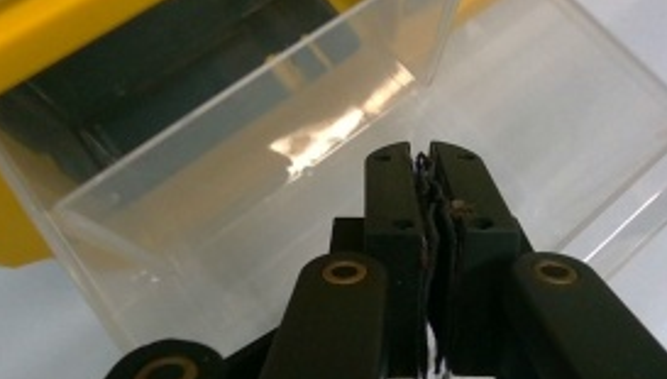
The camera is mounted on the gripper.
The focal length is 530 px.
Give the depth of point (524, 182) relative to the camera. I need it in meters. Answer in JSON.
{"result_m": 0.209}

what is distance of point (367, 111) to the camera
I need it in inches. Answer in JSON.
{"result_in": 8.5}

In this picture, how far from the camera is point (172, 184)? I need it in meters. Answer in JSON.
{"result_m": 0.129}

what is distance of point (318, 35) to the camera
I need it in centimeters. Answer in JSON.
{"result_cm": 11.8}

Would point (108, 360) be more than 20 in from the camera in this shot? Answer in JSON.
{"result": false}

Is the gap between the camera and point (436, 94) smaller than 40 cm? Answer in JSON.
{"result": true}

